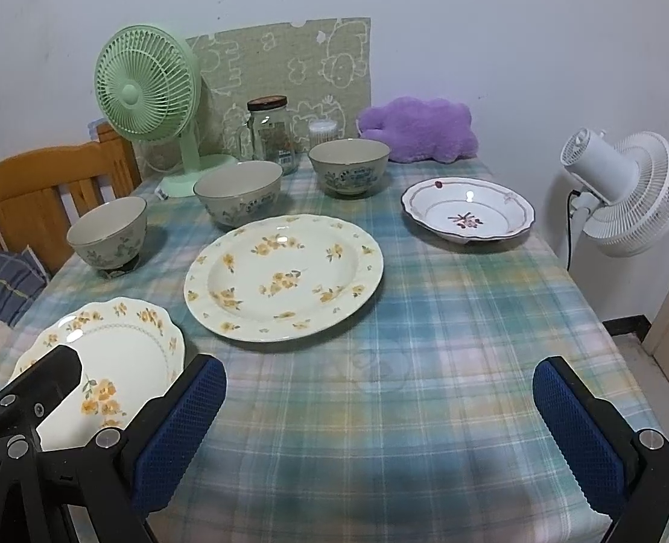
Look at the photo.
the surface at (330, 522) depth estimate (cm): 20
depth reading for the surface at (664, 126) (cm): 63
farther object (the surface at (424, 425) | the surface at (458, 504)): surface at (424, 425)
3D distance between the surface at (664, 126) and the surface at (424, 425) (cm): 101
